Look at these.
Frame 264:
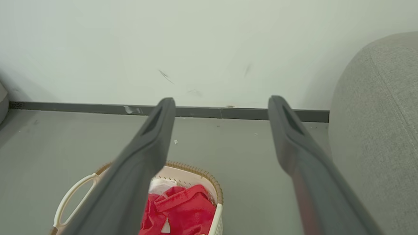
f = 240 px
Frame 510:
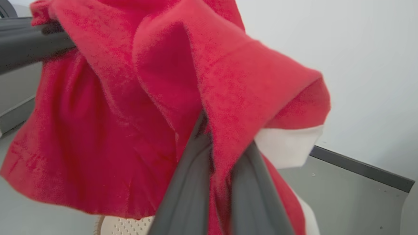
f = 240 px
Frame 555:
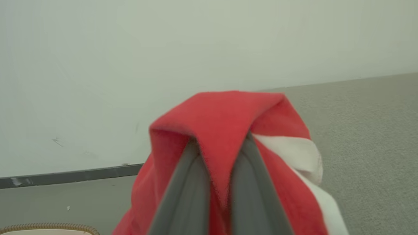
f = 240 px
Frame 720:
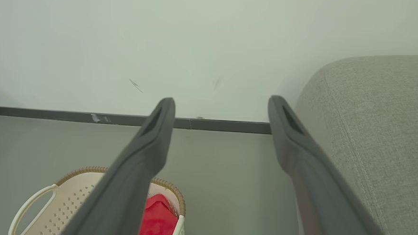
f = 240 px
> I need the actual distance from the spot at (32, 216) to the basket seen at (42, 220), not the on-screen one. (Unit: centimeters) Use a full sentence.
distance from the spot at (32, 216) to the basket seen at (42, 220) is roughly 18.6cm
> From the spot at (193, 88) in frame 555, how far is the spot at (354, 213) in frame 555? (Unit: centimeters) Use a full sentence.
The distance from the spot at (193, 88) in frame 555 to the spot at (354, 213) in frame 555 is 48.0cm.
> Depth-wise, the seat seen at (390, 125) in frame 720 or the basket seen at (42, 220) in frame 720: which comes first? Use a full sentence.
Of the seat seen at (390, 125) in frame 720 and the basket seen at (42, 220) in frame 720, nearest the camera position is the seat.
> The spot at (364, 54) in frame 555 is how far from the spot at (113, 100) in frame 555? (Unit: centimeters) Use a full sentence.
The 3D distance between the spot at (113, 100) in frame 555 and the spot at (364, 54) in frame 555 comes to 69.1cm.
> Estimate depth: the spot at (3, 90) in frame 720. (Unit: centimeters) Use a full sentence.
The spot at (3, 90) in frame 720 is at a depth of 82.5cm.
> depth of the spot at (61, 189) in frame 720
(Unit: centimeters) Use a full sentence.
The camera is separated from the spot at (61, 189) in frame 720 by 48.9cm.
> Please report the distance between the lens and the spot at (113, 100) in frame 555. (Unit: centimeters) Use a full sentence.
The spot at (113, 100) in frame 555 appears at a camera distance of 65.6cm.
